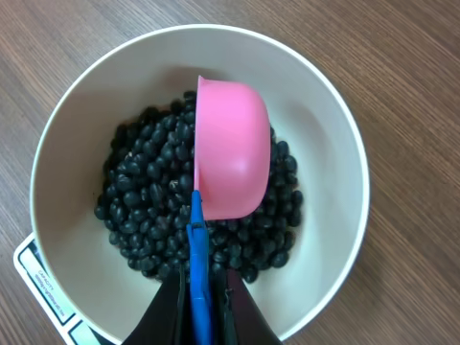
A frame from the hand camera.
The real-world width of the pink scoop is close to 3 centimeters.
Of the pink scoop and the bowl near 142,76, the lower depth value goes to the pink scoop.
In the real world, the longest dimension of the pink scoop is about 7 centimeters.
